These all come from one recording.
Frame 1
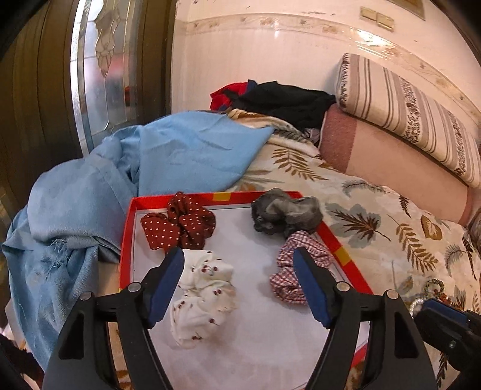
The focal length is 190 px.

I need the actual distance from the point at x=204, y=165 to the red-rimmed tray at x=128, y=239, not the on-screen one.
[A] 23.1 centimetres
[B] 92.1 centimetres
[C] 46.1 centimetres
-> A
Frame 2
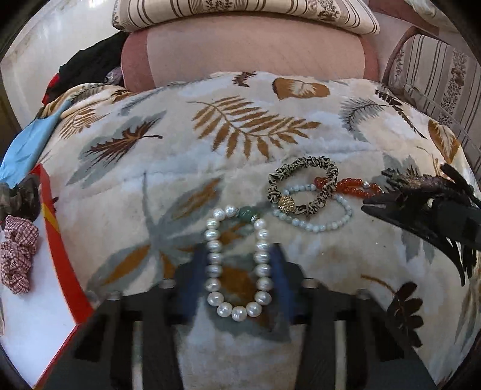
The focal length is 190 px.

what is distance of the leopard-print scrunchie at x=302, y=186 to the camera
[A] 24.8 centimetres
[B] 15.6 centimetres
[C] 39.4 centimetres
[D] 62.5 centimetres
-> B
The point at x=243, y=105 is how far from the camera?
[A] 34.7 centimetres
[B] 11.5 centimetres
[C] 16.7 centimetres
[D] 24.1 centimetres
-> D
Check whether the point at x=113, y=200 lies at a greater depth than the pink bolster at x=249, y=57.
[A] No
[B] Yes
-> A
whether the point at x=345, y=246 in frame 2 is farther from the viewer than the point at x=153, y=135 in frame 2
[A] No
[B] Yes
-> A
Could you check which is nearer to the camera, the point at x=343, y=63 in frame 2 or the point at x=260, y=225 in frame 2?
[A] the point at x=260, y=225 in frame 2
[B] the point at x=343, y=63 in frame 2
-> A
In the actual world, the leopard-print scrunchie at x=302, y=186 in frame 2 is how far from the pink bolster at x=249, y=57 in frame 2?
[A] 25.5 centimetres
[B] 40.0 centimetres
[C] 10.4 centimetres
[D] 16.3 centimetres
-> B
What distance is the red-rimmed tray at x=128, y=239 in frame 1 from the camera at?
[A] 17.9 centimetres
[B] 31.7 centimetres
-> A
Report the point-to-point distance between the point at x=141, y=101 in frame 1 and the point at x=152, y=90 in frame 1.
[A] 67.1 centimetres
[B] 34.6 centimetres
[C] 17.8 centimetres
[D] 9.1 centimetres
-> D
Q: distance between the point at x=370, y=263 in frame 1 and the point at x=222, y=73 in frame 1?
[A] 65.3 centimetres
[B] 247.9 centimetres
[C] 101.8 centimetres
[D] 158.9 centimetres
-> C
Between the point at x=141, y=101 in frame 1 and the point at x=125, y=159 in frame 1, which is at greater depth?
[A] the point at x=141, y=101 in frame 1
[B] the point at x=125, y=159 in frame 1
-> A
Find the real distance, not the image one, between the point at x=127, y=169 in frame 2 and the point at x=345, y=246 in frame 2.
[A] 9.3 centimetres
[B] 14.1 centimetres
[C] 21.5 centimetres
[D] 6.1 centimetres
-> C
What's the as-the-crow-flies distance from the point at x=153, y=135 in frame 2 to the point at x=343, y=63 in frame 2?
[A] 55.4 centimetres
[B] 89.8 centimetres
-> A
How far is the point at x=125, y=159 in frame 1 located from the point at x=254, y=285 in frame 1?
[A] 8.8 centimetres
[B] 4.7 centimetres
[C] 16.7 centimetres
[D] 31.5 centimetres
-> D
